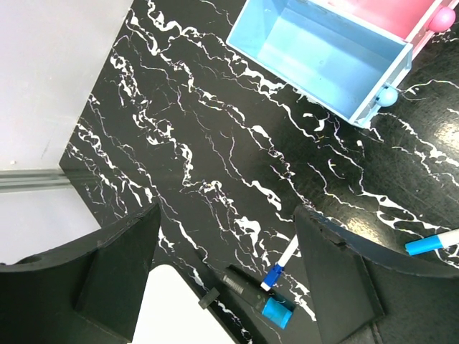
In the left-right direction, the blue-capped white marker @ (447, 239) is displaced from the claw by 21.2 centimeters right.
The estimated depth of the blue-capped white marker @ (447, 239) from the camera is 26.8 centimeters.
